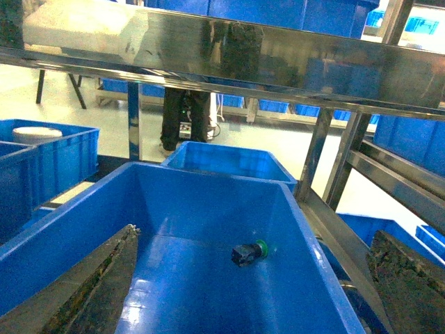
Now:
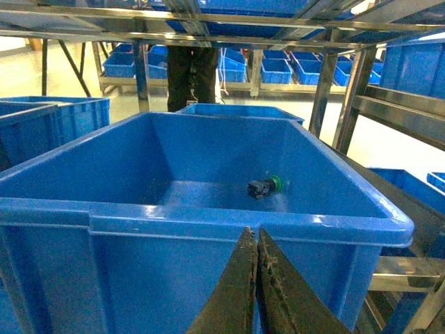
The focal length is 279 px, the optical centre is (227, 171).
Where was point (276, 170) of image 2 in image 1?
[263, 232]
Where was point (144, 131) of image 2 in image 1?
[127, 185]
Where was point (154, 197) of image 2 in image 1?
hidden
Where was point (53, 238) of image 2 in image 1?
out of view
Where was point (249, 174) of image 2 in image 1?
[235, 234]
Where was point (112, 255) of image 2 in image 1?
out of view
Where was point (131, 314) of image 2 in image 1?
out of view
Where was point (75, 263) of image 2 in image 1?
out of view
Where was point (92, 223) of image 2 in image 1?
out of view
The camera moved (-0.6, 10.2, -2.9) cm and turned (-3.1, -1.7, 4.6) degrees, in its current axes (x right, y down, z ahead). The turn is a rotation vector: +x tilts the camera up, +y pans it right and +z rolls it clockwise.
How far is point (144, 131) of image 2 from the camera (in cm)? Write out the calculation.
In image 1: (127, 185)
Lens distortion: small
Without the rotation = (127, 185) rotated by (3.1, 1.7, -4.6) degrees = (137, 177)
Shift in y = 177 - 131 = 46 px
Pixels from centre = 177 - 171 = 6 px
Depth = (focal length · move down - pixels from centre · move ahead) / shift = (279 · 10.2 - 6 · (-2.9)) / 46 = (2845.8 - (-17.4)) / 46 = 2863.2 / 46 = 62.2 cm
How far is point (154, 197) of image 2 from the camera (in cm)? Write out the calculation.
In image 1: hidden, so can't triangulate
Depth by eye ≈ 61.5 cm
